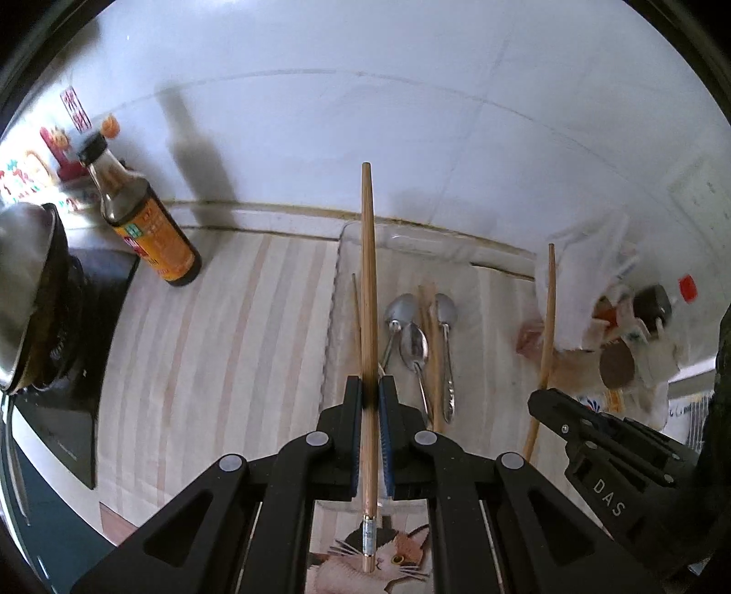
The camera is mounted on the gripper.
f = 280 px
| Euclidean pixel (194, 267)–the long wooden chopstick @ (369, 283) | 30 centimeters |
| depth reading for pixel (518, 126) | 17 centimeters |
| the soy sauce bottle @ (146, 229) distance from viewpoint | 21 centimeters |
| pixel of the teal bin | not in this picture |
